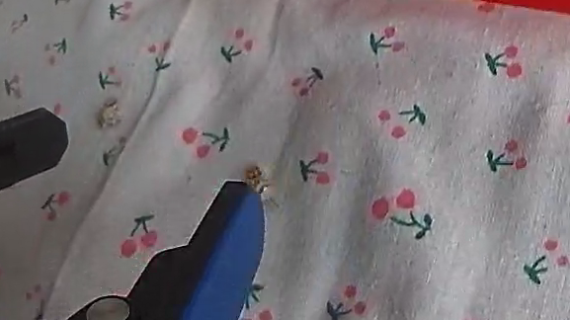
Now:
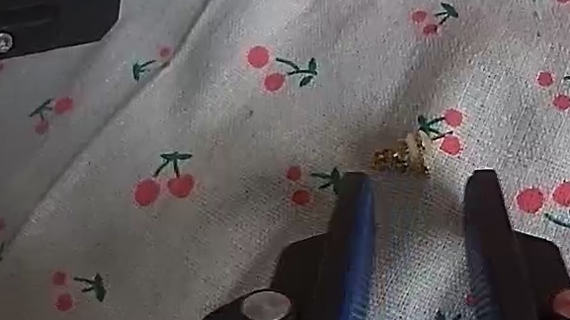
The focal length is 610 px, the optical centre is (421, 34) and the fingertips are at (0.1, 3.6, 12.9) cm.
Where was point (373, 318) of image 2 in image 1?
[285, 311]
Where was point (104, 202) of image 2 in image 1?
[102, 260]
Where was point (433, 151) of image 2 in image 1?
[311, 184]
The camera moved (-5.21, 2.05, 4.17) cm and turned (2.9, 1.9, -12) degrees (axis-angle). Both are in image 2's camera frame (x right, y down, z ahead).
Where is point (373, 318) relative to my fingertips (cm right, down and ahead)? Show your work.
Match in image 1: (285, 311)
Lens distortion: too large to triangulate
Depth ≈ 11.4 cm
Right of the camera ≈ -1.0 cm
Down from the camera ≈ 5.7 cm
From the fingertips = (right, down, depth) − fingertips = (-1.0, 5.7, 11.4) − (0.1, 3.6, 12.9) = (-1.1, 2.1, -1.5) cm
Is that point where the fingertips would close? maybe
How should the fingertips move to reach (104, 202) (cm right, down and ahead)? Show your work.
Match in image 1: (102, 260)
Lens distortion: too large to triangulate
Depth ≈ 12.7 cm
Right of the camera ≈ -7.5 cm
Down from the camera ≈ 4.0 cm
From the fingertips = (right, down, depth) − fingertips = (-7.5, 4.0, 12.7) − (0.1, 3.6, 12.9) = (-7.6, 0.4, -0.2) cm
Is that point where the fingertips would close? no
